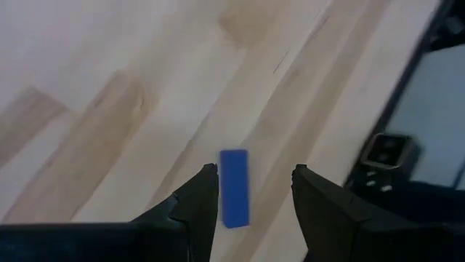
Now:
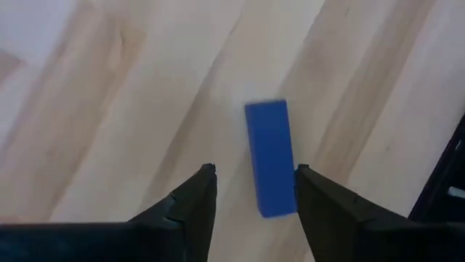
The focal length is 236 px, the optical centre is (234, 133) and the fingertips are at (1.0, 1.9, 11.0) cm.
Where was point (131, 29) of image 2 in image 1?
[148, 93]
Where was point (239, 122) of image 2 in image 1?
[215, 162]
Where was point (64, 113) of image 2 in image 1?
[92, 148]
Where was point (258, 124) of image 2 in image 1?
[228, 165]
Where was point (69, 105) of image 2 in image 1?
[97, 142]
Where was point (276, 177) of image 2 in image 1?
[237, 201]
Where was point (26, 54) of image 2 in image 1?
[70, 104]
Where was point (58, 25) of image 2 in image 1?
[98, 86]
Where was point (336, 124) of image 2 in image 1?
[276, 168]
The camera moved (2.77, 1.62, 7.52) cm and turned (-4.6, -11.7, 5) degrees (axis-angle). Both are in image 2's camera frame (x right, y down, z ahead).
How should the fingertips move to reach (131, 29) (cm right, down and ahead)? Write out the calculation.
Match in image 1: (148, 93)
Lens distortion: small
With the camera's turn undone = (148, 93) rotated by (4.6, 11.7, -5) degrees = (195, 81)
Disparity in x = 195 − 131 = 64 px
Pixels from centre = 195 − 234 = -39 px
Depth = (focal length × move right − pixels from centre × move ahead) / disparity = (236 × 2.77 − (-39) × 7.52) / 64 = (653.72 − (-293.28)) / 64 = 947 / 64 = 14.8 cm
Right of the camera ≈ -6.6 cm
Down from the camera ≈ -6.6 cm
From the fingertips = (right, down, depth) − fingertips = (-6.6, -6.6, 14.8) − (1.0, 1.9, 11.0) = (-7.6, -8.5, 3.8) cm
If I closed now, would that point be between the fingertips? no
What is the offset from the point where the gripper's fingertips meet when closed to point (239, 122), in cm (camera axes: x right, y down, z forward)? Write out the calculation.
Match in image 1: (215, 162)
Lens distortion: small
With the camera's turn undone = (215, 162) rotated by (4.6, 11.7, -5) degrees = (265, 142)
Disparity in x = 265 − 239 = 26 px
Pixels from centre = 265 − 234 = 31 px
Depth = (focal length × move right − pixels from centre × move ahead) / disparity = (236 × 2.77 − 31 × 7.52) / 26 = (653.72 − 233.12) / 26 = 420.6 / 26 = 16.2 cm
Right of the camera = (x − centre x) × depth / focal length = (239 − 234) × 16.2 / 236 = 0.3 cm
Down from the camera = (y − centre y) × depth / focal length = (122 − 133) × 16.2 / 236 = -0.8 cm
From the fingertips = (right, down, depth) − fingertips = (0.3, -0.8, 16.2) − (1.0, 1.9, 11.0) = (-0.7, -2.7, 5.2) cm
If I closed now, would that point be between the fingertips? no
